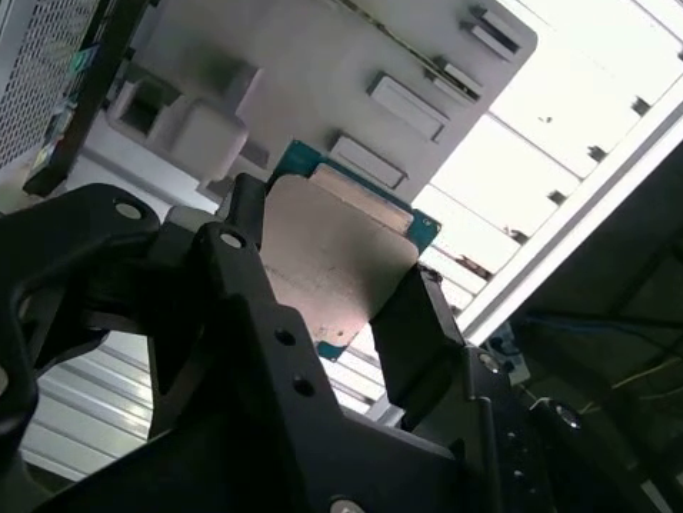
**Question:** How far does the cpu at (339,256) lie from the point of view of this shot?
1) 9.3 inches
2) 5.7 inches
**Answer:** 2

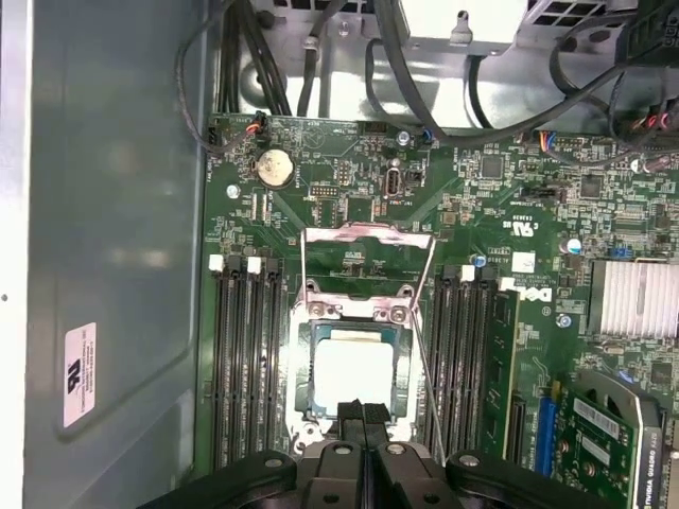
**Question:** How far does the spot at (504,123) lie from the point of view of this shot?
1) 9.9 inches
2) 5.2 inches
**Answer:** 1

